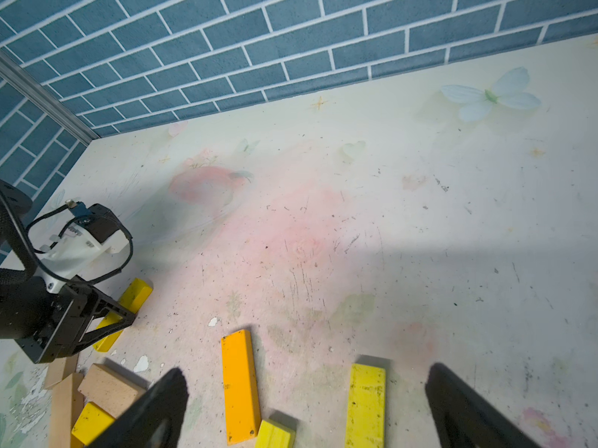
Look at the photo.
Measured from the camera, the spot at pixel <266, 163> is 0.425 metres away.
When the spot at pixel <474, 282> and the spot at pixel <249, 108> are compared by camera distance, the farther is the spot at pixel <249, 108>.
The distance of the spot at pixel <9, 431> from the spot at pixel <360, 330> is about 0.466 metres.
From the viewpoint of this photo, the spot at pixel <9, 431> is 0.318 metres away.
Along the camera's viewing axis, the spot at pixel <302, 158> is 0.405 metres out.
